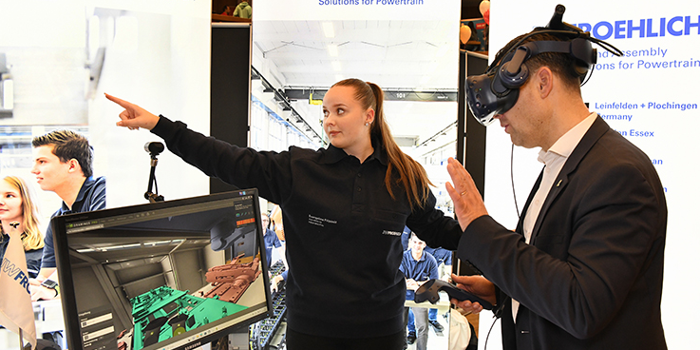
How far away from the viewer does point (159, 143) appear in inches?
46.9

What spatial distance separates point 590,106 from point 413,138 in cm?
104

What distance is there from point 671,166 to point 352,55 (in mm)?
1940

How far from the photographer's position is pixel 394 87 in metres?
2.77

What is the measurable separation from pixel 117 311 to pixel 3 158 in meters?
1.68

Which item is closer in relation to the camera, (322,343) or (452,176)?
(452,176)

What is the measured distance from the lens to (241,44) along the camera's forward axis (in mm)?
2885

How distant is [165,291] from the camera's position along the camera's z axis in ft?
3.33

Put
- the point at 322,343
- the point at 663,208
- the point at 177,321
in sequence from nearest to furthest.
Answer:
the point at 663,208, the point at 177,321, the point at 322,343

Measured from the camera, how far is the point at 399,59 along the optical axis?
9.14 ft

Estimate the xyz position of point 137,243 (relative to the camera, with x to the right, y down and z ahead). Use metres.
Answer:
(-0.50, 0.16, 0.97)

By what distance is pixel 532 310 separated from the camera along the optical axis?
36.1 inches

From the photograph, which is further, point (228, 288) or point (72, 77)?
point (72, 77)

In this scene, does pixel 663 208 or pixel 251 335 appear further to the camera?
pixel 251 335

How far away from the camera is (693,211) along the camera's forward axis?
2.26 meters

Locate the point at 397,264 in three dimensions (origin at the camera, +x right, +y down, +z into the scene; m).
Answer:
(0.18, 0.34, 1.59)

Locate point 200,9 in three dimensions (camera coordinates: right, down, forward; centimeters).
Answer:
(-91, -101, 255)

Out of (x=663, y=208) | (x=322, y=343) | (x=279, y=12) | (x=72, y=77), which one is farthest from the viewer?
(x=279, y=12)

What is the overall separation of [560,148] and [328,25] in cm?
206

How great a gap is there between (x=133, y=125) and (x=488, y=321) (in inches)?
93.5

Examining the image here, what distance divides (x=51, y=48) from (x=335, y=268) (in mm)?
1857

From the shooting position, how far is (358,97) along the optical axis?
1630 mm

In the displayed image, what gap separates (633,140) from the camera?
2340mm
